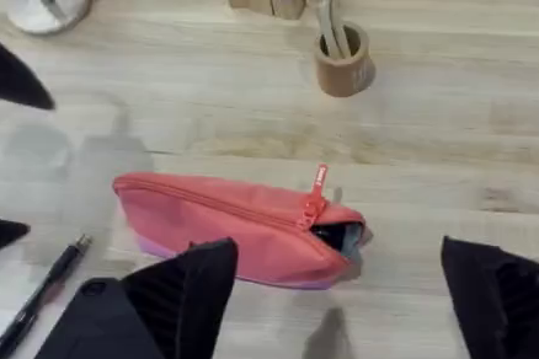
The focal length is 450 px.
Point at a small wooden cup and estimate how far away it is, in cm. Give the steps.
Location: (346, 74)
Edges: (317, 66), (369, 54)
Size in the image = sqrt((369 - 317)**2 + (66 - 54)**2) = 53 px
Actual size ~ 5.5 cm
Depth = focal length * actual size / size in the image = 450 * 5.5 / 53 = 46.7 cm
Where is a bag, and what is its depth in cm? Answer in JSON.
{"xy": [297, 232], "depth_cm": 37.4}
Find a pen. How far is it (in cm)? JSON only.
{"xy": [17, 330], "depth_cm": 43.1}
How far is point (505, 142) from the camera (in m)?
0.488
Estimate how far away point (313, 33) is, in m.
0.547
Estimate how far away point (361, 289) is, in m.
0.440
